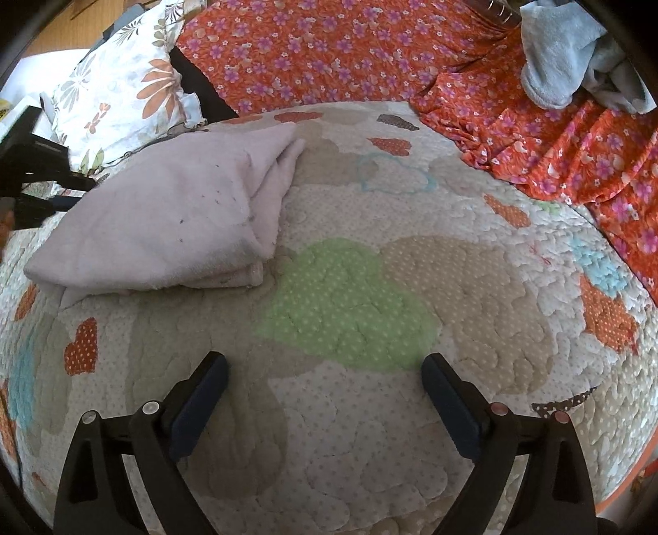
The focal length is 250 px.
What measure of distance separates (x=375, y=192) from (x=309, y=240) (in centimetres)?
9.1

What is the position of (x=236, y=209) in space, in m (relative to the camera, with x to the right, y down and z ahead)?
(-0.045, -0.038, 0.120)

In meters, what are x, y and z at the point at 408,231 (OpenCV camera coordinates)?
(0.062, -0.039, 0.179)

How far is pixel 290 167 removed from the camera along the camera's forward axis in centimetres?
21.9

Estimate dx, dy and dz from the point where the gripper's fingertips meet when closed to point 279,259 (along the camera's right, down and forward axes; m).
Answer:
(-0.030, -0.052, 0.028)

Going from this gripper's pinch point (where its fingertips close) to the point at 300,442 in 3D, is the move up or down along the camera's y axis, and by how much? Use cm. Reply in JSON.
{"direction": "down", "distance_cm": 2.8}

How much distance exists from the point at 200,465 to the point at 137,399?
4.8 cm

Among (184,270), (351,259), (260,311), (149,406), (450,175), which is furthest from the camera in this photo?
(450,175)

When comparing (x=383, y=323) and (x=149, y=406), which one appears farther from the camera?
(x=383, y=323)

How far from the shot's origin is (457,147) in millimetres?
312

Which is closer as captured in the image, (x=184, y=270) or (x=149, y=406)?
(x=149, y=406)

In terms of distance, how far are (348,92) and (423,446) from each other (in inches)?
24.40

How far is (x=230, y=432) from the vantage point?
8.9 cm

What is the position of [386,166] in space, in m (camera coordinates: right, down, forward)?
(0.067, -0.128, 0.251)

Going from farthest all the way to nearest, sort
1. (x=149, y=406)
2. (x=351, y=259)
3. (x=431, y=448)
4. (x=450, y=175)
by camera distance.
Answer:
(x=450, y=175) > (x=351, y=259) > (x=431, y=448) > (x=149, y=406)

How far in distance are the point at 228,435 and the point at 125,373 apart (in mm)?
72

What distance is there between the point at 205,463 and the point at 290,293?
0.098 m

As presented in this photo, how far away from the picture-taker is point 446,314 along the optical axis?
0.422 ft

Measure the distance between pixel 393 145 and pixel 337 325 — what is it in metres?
0.273

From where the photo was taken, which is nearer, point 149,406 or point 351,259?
point 149,406

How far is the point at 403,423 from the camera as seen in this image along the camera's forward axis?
0.302ft

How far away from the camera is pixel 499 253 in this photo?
0.528 feet

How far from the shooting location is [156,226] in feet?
0.395

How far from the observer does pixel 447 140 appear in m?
0.325

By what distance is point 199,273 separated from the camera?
11.3 centimetres

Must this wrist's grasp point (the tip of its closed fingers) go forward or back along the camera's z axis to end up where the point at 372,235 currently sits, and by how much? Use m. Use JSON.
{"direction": "forward", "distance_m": 0.046}

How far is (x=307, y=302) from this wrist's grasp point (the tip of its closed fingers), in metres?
0.029
